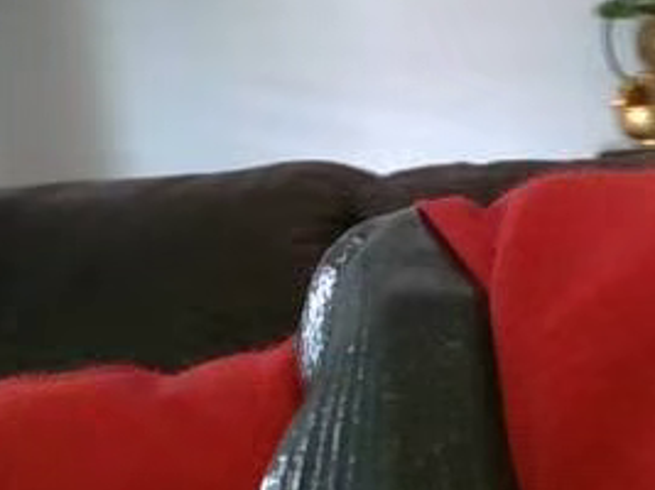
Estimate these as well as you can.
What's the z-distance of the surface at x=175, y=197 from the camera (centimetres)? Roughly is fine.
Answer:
83 centimetres
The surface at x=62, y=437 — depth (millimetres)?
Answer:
86 millimetres
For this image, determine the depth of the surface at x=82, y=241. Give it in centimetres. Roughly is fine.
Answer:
84 centimetres
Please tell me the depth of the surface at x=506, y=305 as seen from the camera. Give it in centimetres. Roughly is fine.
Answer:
7 centimetres
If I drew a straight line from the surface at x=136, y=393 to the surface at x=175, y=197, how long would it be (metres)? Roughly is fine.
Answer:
0.75 metres
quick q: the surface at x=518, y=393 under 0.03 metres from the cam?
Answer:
No
